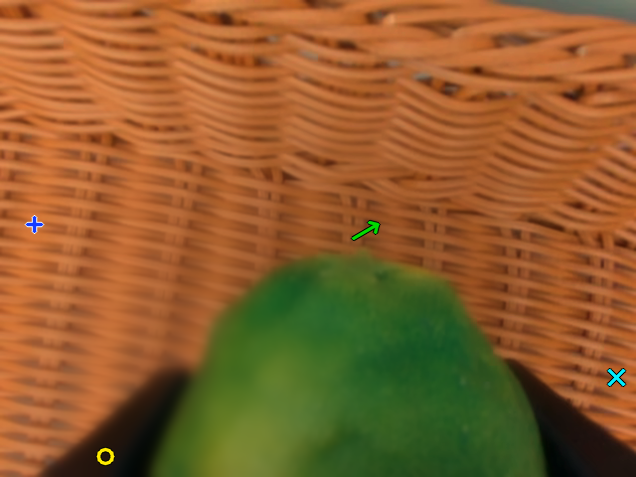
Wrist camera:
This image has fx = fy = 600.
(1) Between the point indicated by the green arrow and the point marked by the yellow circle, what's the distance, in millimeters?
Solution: 104
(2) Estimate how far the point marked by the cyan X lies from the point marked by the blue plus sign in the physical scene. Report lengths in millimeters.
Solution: 177
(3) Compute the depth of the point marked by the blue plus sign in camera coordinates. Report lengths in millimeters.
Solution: 170
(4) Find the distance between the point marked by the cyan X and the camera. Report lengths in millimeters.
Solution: 184
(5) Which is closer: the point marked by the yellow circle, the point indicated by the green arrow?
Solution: point marked by the yellow circle
